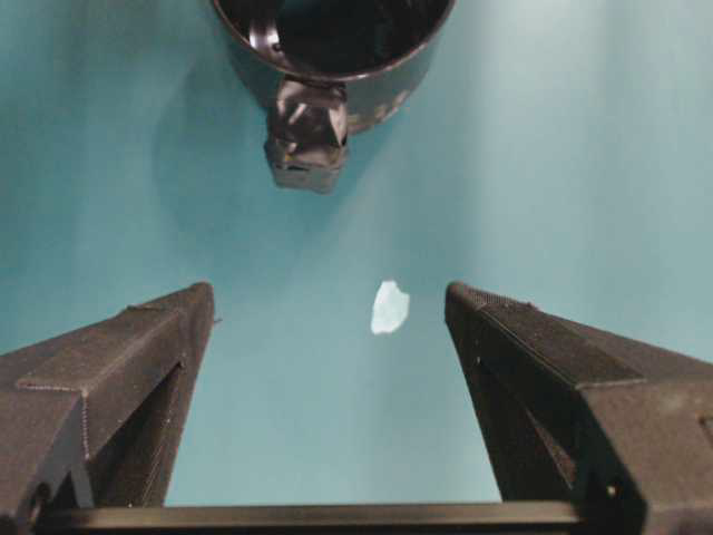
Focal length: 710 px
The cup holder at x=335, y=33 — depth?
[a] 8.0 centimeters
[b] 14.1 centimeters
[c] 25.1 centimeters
[c] 25.1 centimeters

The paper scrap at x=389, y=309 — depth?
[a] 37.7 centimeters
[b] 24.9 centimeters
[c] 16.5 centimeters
[b] 24.9 centimeters

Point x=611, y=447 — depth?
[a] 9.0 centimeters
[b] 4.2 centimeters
[a] 9.0 centimeters

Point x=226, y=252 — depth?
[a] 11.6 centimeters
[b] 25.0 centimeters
[b] 25.0 centimeters

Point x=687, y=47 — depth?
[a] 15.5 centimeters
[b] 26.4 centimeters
[b] 26.4 centimeters

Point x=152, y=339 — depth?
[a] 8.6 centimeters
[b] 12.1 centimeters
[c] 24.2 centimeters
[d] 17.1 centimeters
[b] 12.1 centimeters

